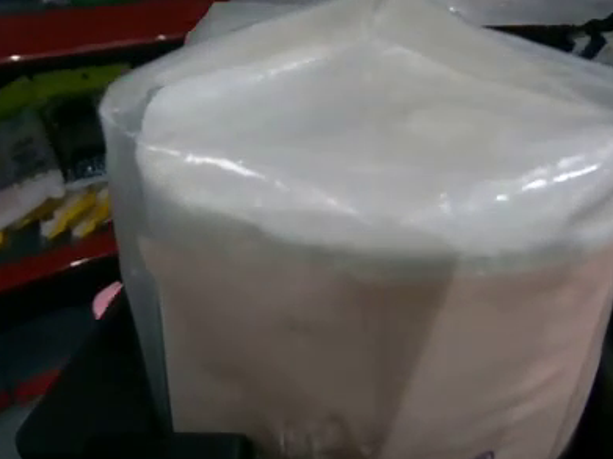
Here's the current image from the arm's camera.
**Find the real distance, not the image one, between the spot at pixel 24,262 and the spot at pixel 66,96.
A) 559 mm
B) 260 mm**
B

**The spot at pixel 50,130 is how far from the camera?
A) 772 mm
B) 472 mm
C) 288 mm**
A

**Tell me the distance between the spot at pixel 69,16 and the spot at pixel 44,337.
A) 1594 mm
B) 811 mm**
B

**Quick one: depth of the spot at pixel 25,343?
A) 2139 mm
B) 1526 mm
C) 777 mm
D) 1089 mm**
D

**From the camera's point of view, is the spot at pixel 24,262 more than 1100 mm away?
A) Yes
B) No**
B

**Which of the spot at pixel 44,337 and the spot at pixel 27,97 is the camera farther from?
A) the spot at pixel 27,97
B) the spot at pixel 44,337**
B

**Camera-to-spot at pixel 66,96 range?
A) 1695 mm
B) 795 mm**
B

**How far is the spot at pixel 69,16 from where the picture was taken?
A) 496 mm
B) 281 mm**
A

